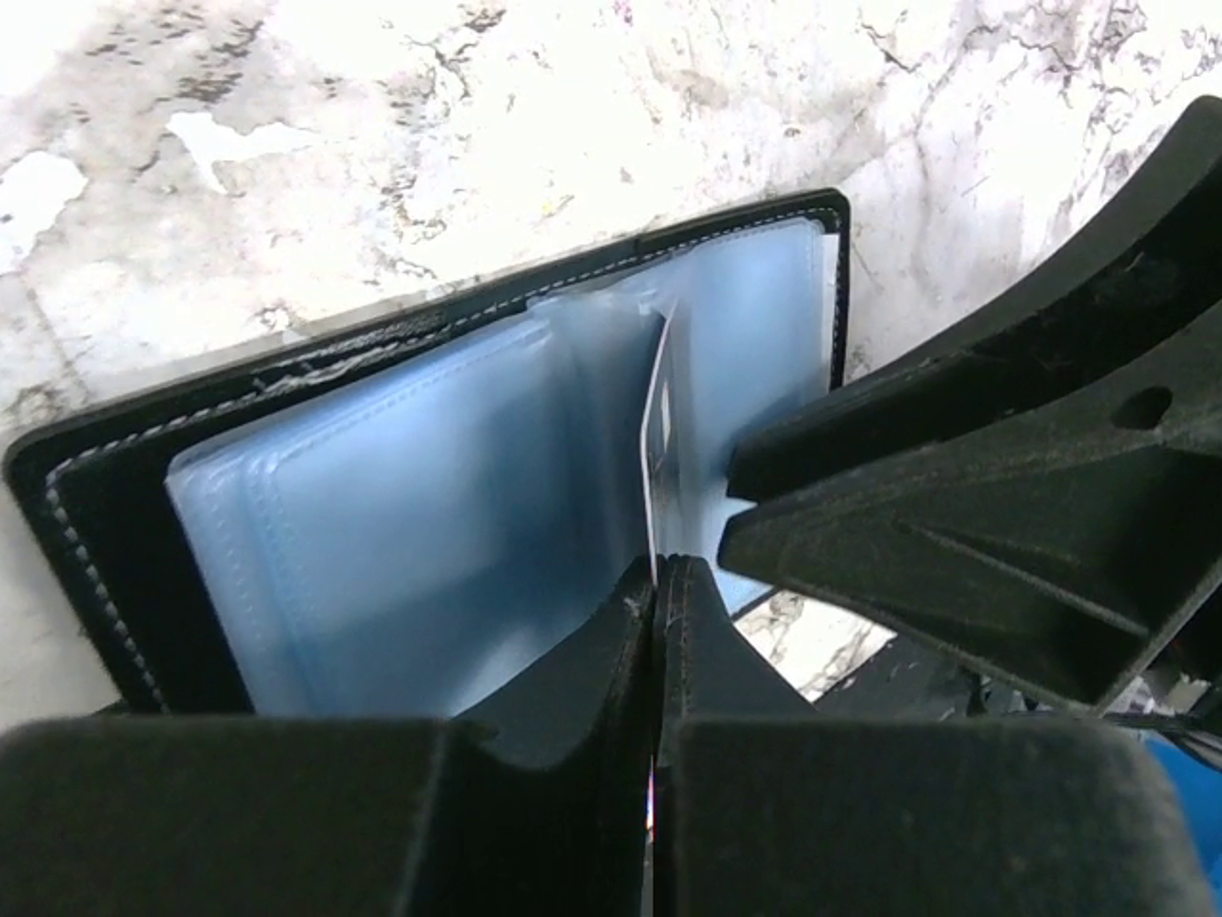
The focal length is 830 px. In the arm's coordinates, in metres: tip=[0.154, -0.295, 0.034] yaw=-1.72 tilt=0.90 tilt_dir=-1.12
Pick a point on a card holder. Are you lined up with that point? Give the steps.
Card holder: pixel (275, 495)
Going straight down, the gripper lands at: (599, 539)
Error right in the picture ≈ -0.057 m
Error up in the picture ≈ 0.032 m
Picture right, in the arm's axes = (cos(yaw), sin(yaw)) = (cos(-1.72), sin(-1.72)) = (-0.149, -0.989)
Picture up, in the arm's axes = (-sin(yaw), cos(yaw)) = (0.989, -0.149)
Move = error right * picture right + error up * picture up = -0.057 * (-0.149, -0.989) + 0.032 * (0.989, -0.149) = (0.040, 0.052) m
New position = tip + move = (0.154, -0.295) + (0.040, 0.052) = (0.194, -0.243) m
Distance to move = sqrt(0.040^2 + 0.052^2) = 0.066 m
Lined up (within 0.02 m)? 0.066 >= 0.02, so no
